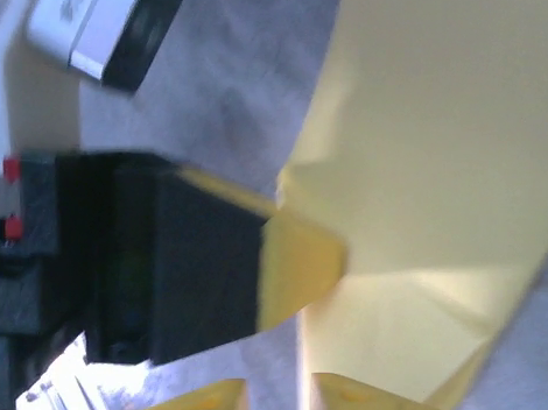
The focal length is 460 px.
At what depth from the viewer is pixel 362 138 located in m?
0.160

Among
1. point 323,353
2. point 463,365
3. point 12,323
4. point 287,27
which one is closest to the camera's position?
point 12,323

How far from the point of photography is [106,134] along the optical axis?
29.2 centimetres

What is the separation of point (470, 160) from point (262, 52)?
0.338 feet

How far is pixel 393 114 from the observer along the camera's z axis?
15.2 cm

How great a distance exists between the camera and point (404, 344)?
143 millimetres

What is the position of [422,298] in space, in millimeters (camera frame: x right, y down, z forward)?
(46, 29, 140)

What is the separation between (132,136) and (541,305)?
226 millimetres

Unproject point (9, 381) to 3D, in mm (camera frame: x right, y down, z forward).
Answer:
(-64, 43, 108)

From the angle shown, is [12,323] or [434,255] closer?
[12,323]

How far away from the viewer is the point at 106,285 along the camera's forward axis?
13.6cm

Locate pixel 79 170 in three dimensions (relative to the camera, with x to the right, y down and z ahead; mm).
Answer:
(-50, -9, 118)

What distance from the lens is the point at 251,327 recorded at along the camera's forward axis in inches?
5.31

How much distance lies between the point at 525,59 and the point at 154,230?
11.3 centimetres

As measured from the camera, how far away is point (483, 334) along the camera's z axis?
0.416 ft

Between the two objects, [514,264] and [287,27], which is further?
[287,27]

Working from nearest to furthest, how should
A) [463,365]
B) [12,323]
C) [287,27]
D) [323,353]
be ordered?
[12,323] < [463,365] < [323,353] < [287,27]

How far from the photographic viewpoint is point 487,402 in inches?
4.90

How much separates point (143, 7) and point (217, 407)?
4.26 inches

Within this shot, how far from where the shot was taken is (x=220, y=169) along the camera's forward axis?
211mm

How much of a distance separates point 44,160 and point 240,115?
109 mm

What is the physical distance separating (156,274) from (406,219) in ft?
0.260

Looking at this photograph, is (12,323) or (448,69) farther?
(448,69)
